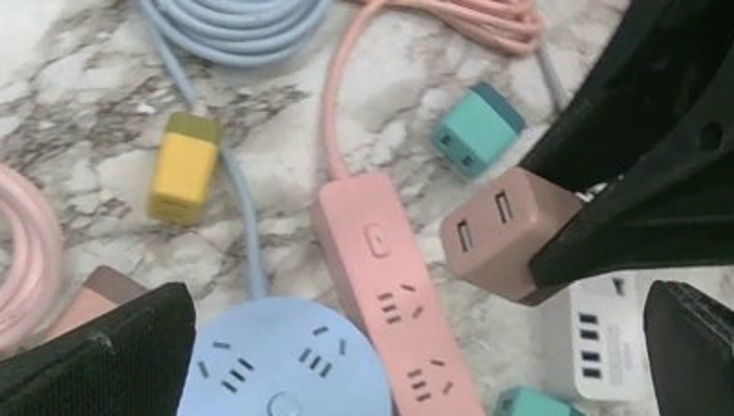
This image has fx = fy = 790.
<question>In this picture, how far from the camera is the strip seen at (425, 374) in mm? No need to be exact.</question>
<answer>409</answer>
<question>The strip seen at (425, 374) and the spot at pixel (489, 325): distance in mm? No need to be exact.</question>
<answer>70</answer>
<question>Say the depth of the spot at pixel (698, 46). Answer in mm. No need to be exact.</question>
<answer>240</answer>
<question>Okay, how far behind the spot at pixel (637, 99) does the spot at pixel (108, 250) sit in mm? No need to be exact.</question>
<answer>155</answer>
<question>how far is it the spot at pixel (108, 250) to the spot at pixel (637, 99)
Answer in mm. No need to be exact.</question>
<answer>271</answer>
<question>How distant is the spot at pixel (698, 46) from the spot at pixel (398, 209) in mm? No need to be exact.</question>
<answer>220</answer>
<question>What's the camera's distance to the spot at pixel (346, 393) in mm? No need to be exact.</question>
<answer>392</answer>
